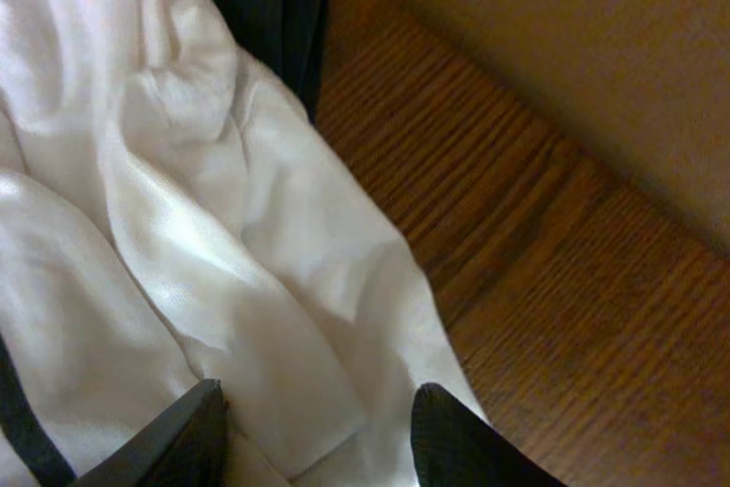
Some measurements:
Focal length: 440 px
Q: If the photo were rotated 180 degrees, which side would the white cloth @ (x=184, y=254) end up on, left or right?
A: right
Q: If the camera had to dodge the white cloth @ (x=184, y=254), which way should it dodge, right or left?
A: right
